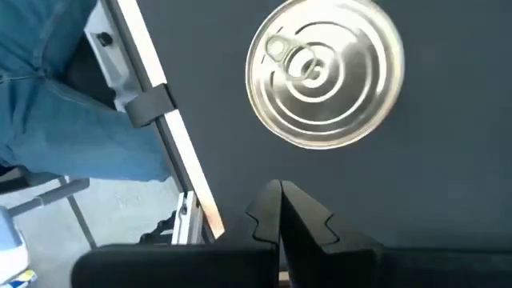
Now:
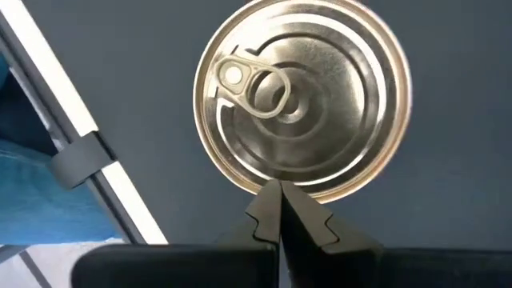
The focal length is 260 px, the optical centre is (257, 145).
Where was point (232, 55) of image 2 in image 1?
[277, 33]
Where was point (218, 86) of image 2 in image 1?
[265, 54]
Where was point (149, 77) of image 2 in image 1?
[212, 45]
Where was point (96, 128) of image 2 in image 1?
[165, 81]
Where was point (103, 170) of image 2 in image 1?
[166, 115]
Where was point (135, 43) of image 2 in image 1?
[206, 17]
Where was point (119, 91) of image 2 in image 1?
[187, 54]
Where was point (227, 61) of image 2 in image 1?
[274, 37]
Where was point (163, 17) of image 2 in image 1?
out of view
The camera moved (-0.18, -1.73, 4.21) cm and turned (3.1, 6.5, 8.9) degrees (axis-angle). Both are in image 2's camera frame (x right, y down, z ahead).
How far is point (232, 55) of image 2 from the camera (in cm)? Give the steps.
Same point in image 1: (277, 33)
Lens distortion: small
Corrected for the turn = (277, 33) rotated by (-3.1, -6.5, -8.9) degrees = (231, 50)
Parallax in y = 50 - 55 = -5 px, too small to triangulate
Estimated depth ≈ 13.3 cm
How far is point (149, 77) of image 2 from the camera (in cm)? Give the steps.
Same point in image 1: (212, 45)
Lens distortion: small
Corrected for the turn = (212, 45) rotated by (-3.1, -6.5, -8.9) degrees = (168, 69)
Parallax in x = 168 - 149 = 19 px
Pixels from centre = 168 - 257 = -89 px
Depth = (focal length · move right - pixels from centre · move ahead) / parallax = (260 · (-0.18) - (-89) · 4.21) / 19 = (-46.8 - (-374.69)) / 19 = 327.89 / 19 = 17.3 cm
